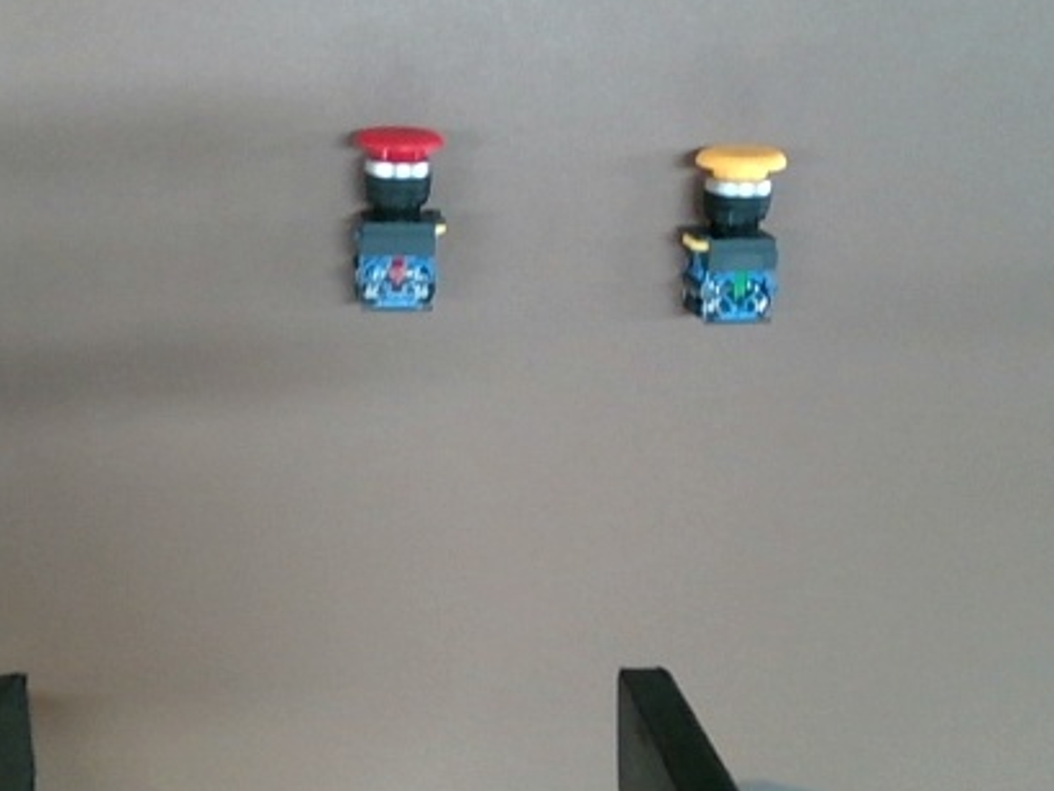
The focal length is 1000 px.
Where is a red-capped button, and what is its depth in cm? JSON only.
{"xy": [392, 142], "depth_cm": 41.8}
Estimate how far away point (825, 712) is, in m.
0.55
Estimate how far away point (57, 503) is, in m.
0.48
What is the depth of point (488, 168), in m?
0.45
